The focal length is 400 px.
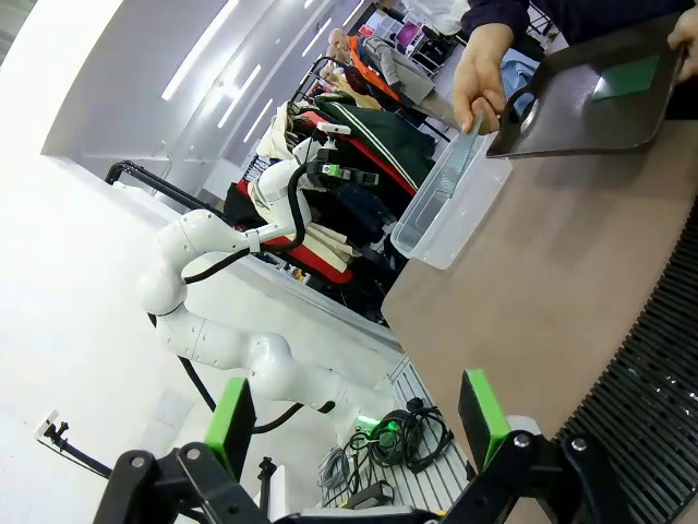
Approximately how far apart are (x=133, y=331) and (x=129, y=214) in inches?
24.70

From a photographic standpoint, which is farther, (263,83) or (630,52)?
(263,83)

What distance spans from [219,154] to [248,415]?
21.312 ft

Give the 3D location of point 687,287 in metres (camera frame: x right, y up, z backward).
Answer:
(0.347, -0.017, -0.297)

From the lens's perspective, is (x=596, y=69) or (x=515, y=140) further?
(x=515, y=140)

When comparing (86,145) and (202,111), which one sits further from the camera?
(202,111)

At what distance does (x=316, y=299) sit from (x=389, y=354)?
1.779 ft

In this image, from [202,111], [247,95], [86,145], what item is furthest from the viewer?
[247,95]

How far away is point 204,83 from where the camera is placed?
355.5cm

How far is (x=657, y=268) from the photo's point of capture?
1.204ft

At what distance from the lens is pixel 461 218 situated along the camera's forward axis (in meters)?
0.810

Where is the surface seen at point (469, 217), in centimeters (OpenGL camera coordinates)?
(25.8, 11.5, -81.8)

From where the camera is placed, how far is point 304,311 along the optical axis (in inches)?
81.41

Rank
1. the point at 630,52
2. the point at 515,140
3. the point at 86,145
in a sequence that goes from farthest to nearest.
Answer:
the point at 86,145
the point at 515,140
the point at 630,52

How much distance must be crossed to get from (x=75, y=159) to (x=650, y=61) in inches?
109.37

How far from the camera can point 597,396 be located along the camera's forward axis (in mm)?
351

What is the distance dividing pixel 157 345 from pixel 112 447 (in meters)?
0.895

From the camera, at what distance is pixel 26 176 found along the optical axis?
1608mm

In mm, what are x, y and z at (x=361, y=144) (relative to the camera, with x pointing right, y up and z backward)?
(59, 631, -1903)

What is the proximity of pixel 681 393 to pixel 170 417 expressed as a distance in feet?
7.830

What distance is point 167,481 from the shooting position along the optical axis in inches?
3.67

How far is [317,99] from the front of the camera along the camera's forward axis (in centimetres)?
190.4

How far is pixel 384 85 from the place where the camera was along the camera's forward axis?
3098mm
